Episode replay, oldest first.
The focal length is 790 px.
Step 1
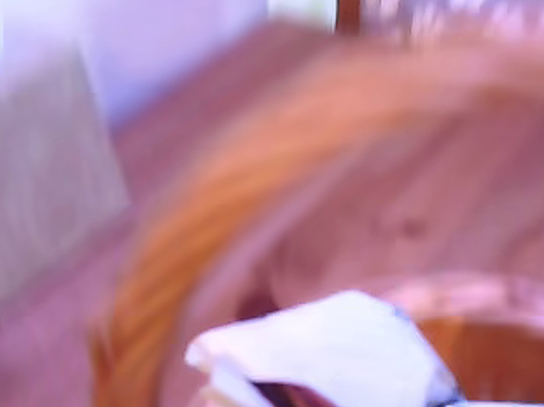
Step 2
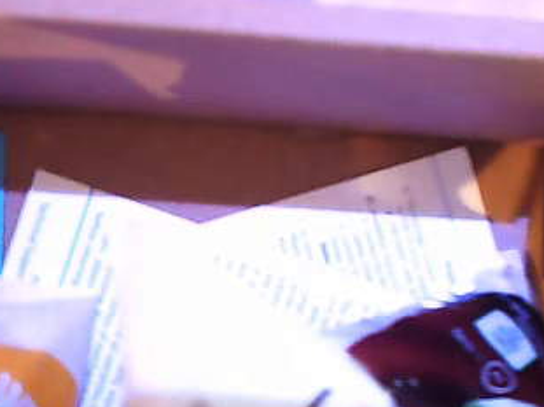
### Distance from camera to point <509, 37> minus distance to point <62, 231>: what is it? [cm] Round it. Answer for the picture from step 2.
-6 centimeters

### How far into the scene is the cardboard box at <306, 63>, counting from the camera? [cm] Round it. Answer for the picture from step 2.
12 centimeters

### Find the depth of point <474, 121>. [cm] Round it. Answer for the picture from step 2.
15 centimeters

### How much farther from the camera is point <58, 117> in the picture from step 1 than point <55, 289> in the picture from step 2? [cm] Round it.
29 centimeters

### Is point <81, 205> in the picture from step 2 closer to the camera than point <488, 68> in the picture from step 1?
no

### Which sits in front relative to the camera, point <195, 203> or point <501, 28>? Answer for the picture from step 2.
point <501, 28>

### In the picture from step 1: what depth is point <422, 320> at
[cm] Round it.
27 centimeters

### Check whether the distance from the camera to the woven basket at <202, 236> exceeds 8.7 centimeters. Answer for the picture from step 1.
yes

